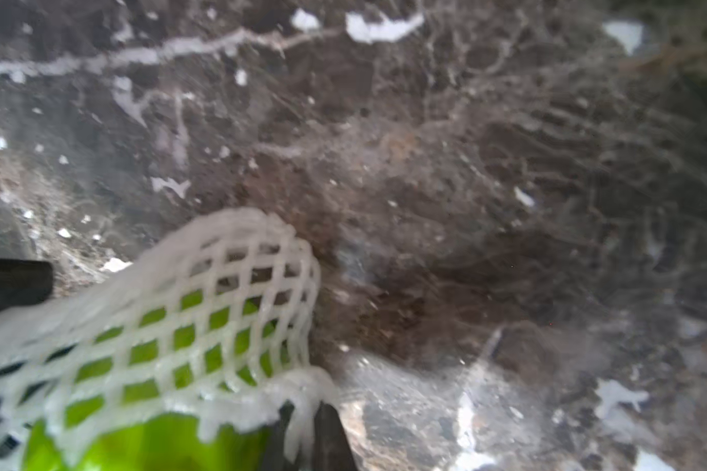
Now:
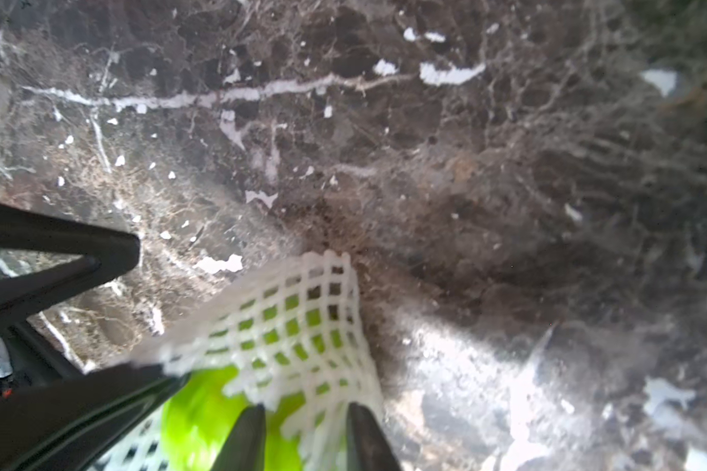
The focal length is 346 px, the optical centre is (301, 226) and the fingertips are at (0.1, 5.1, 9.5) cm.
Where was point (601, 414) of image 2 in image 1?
[550, 420]
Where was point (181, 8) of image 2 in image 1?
out of view
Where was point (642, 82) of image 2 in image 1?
[604, 37]
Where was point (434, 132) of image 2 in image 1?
[366, 102]
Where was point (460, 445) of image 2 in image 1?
[405, 457]
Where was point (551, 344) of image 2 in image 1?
[500, 347]
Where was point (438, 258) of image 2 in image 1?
[376, 253]
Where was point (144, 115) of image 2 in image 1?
[23, 84]
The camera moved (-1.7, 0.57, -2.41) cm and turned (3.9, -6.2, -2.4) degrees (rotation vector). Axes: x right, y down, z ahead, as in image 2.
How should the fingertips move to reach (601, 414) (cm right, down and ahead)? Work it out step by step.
Same point in image 1: (550, 420)
Lens distortion: small
Without the rotation = (550, 420) rotated by (-3.9, 6.2, 2.4) degrees = (615, 485)
Disparity in y = 485 − 414 = 71 px
Pixels from centre = 485 − 226 = 259 px
Depth = (focal length × move down − pixels from centre × move ahead) / disparity = (346 × 0.57 − 259 × (-2.41)) / 71 = (197.22 − (-624.19)) / 71 = 821.41 / 71 = 11.6 cm
Right of the camera ≈ 10.1 cm
Down from the camera ≈ 5.9 cm
Offset = (right, down, depth) − fingertips = (10.1, 5.9, 11.6) − (0.1, 5.1, 9.5) = (10.0, 0.8, 2.1) cm
Between the fingers? no
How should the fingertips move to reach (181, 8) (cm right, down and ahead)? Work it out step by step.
Same point in image 1: out of view, so can't triangulate
Depth ≈ 17.6 cm
Right of the camera ≈ -6.2 cm
Down from the camera ≈ -10.4 cm
Offset = (right, down, depth) − fingertips = (-6.2, -10.4, 17.6) − (0.1, 5.1, 9.5) = (-6.3, -15.5, 8.1) cm
Between the fingers? no
